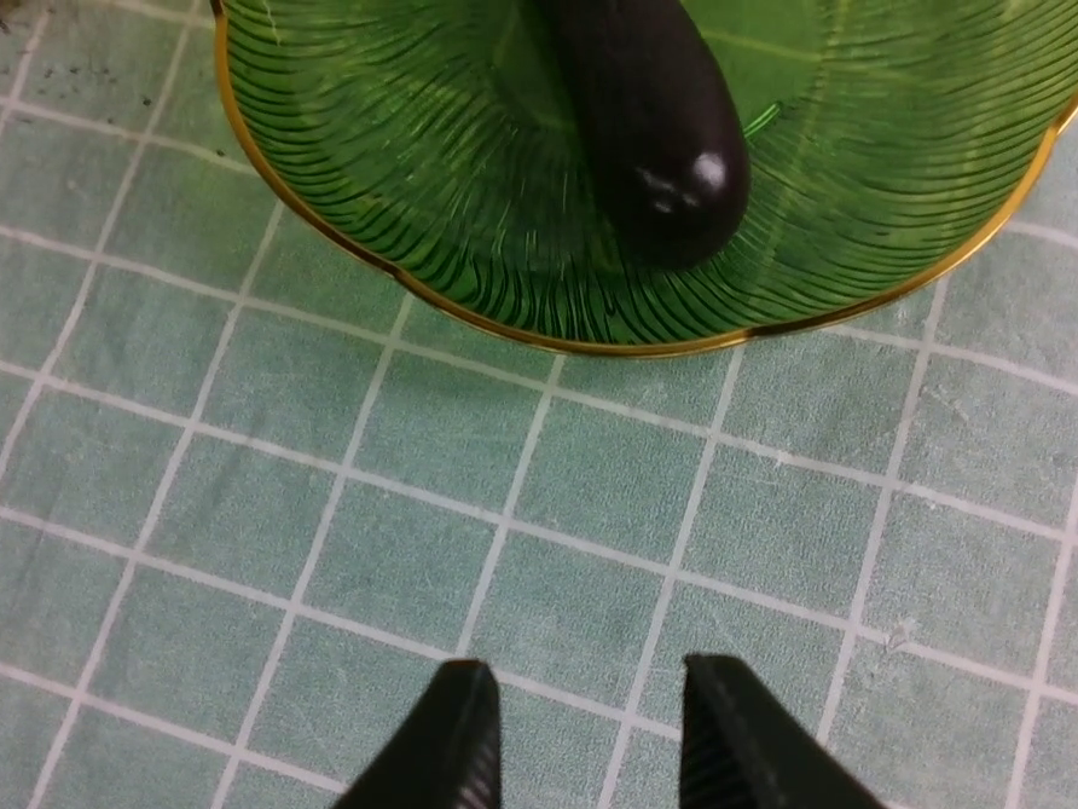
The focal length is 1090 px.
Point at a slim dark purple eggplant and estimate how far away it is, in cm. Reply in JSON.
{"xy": [658, 122], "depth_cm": 28.3}
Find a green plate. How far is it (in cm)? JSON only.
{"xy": [910, 98], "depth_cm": 31.8}
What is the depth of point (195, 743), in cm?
28.9
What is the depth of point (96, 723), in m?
0.29
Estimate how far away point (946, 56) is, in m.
0.32
